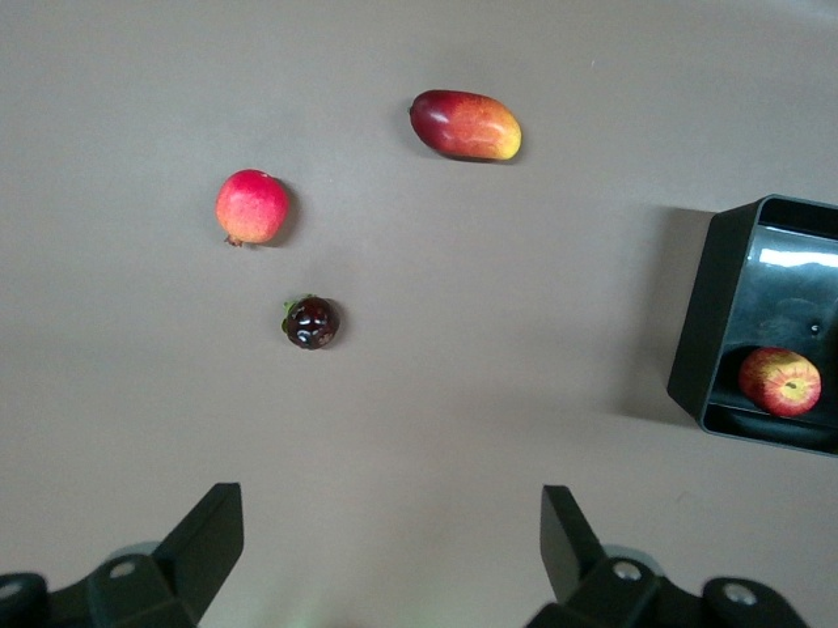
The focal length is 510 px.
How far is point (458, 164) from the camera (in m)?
0.582
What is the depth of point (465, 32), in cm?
56.1
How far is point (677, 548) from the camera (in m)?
0.640
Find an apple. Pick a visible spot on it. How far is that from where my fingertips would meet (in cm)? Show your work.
Where the fingertips would meet: at (391, 511), depth ≈ 16.4 cm
Apple: at (782, 382), depth ≈ 53.5 cm
Forward = object depth - fingertip depth = 53.5 - 16.4 = 37.1 cm
Right of the fingertips ≈ 39.2 cm
Down from the fingertips ≈ 0.5 cm
Total distance = √(forward² + right² + down²) = √(37.1² + 39.2² + 0.5²) = 54.0 cm
